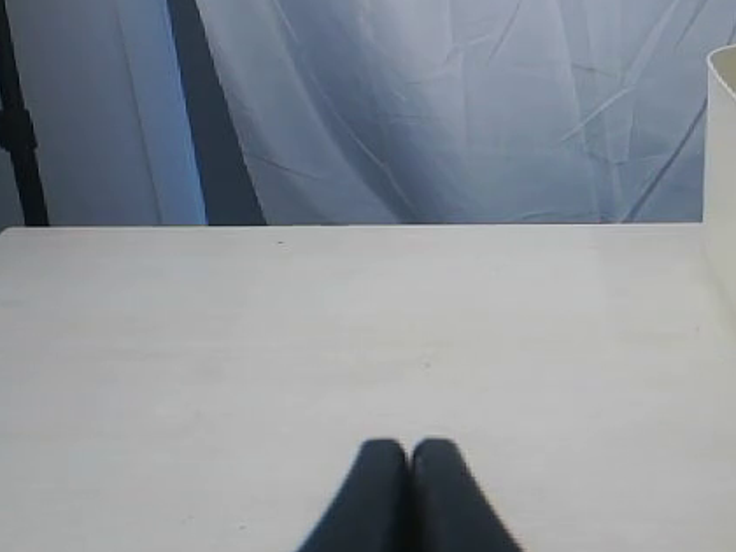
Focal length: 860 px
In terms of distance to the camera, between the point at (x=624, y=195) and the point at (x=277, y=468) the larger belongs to the point at (x=624, y=195).
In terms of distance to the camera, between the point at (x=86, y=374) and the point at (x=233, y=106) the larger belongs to the point at (x=233, y=106).
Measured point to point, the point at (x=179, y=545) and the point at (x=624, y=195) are 0.584 metres apart.
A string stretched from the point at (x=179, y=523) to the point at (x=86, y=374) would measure 0.161 metres.
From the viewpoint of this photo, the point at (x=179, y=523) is 0.412 metres away.
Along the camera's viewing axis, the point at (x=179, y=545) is 0.399 metres out.
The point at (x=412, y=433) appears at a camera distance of 0.458 metres.
